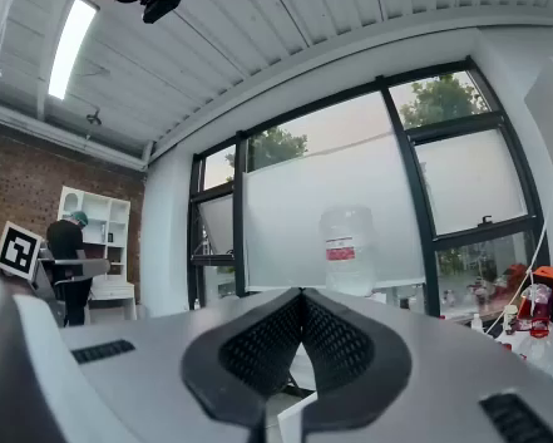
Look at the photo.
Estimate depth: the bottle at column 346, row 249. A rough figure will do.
3ft
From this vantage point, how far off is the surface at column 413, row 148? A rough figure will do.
4ft
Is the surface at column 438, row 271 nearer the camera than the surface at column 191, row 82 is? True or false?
true
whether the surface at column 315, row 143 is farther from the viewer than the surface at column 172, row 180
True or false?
false
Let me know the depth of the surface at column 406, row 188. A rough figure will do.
4ft
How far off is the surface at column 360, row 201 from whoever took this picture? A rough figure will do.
5ft
